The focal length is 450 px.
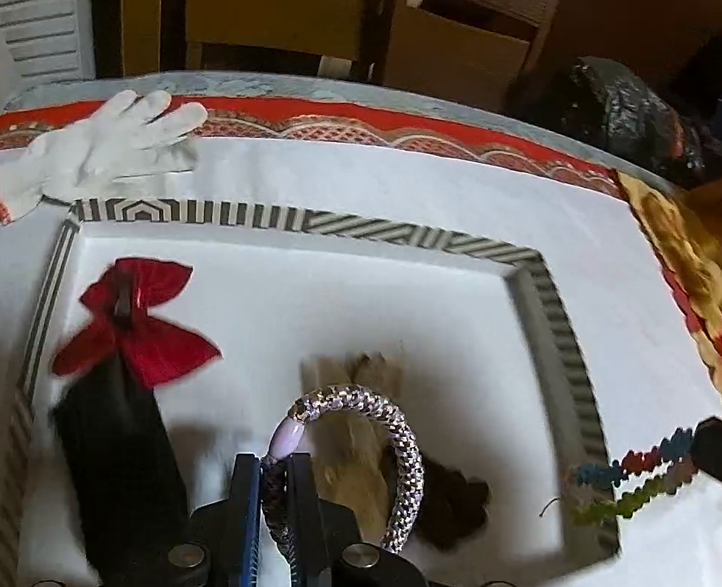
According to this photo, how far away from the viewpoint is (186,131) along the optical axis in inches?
13.49

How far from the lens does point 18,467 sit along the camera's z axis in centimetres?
14.7

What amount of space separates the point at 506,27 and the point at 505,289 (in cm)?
81.3

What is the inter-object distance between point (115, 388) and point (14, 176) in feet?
0.719

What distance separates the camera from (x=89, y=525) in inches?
5.66

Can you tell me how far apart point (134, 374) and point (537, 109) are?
3.180ft

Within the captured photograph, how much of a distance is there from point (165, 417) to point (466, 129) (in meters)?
0.444

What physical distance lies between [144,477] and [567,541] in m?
0.253

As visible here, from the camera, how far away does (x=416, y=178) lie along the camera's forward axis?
0.398 m

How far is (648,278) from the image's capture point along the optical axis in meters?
0.462

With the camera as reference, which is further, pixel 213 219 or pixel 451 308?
pixel 451 308

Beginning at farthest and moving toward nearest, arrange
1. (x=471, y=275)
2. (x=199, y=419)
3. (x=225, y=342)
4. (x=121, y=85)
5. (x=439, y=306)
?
1. (x=121, y=85)
2. (x=471, y=275)
3. (x=439, y=306)
4. (x=225, y=342)
5. (x=199, y=419)

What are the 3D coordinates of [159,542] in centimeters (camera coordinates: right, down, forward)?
(-7.9, 10.0, 14.9)

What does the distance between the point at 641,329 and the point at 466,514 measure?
1.006 feet

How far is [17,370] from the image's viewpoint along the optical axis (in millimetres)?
162

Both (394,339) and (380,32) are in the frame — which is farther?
(380,32)

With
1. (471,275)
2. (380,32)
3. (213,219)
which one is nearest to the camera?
(213,219)

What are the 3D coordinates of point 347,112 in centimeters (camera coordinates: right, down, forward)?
(-0.7, -18.4, 43.5)

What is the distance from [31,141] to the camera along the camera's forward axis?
0.293 m

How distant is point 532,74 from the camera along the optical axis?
87.9 cm

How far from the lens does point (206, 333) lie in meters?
0.244

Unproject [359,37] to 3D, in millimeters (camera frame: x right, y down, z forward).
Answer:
(19, -505, 796)

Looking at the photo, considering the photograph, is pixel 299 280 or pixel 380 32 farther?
pixel 380 32
